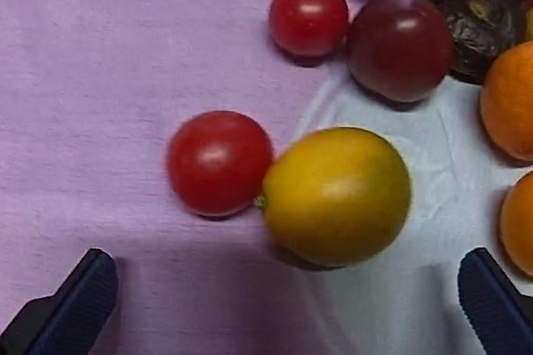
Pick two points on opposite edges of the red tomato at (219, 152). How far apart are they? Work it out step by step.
Physical size ≈ 3.0 cm
Opposite edges: (194, 213), (237, 112)
Apparent size = √((237 - 194)² + (213 - 112)²) = 110 px
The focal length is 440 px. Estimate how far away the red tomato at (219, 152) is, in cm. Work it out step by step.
Distance from the camera = focal length × physical size / apparent size = 440 × 3.0 / 110 = 12.0 cm
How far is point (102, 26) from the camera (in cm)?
15.8
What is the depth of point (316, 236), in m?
0.11
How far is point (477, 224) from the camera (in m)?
0.14
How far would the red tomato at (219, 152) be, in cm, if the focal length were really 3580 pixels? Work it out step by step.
Distance from the camera = focal length × physical size / apparent size = 3580 × 3.0 / 110 = 97.6 cm
